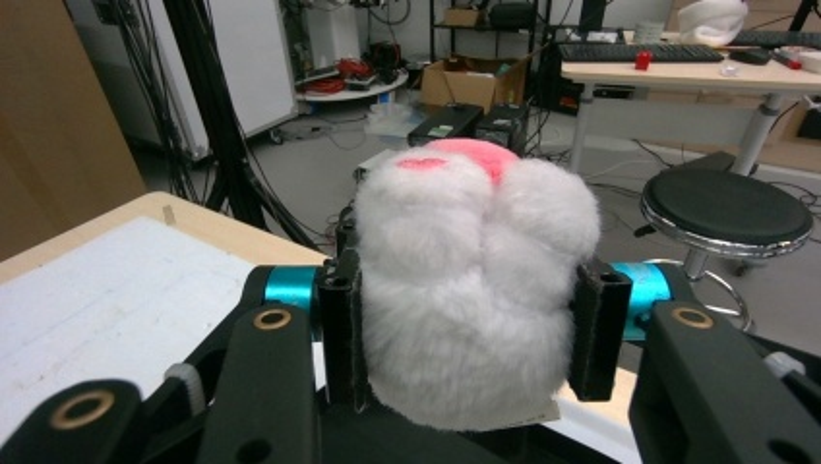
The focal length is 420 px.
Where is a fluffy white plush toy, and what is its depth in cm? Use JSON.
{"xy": [477, 217], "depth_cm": 8.3}
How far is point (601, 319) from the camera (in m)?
0.079
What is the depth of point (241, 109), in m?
2.236
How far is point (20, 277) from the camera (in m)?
0.507
